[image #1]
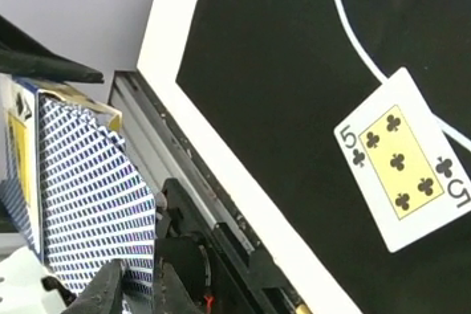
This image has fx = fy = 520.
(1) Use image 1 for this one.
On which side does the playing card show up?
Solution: right
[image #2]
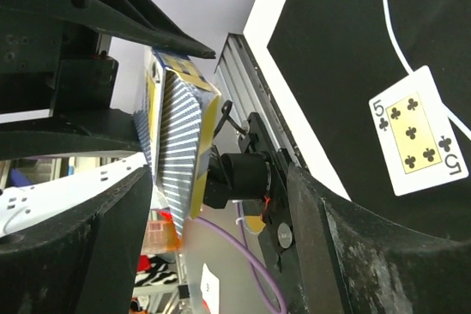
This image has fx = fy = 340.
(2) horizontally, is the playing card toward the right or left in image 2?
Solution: right
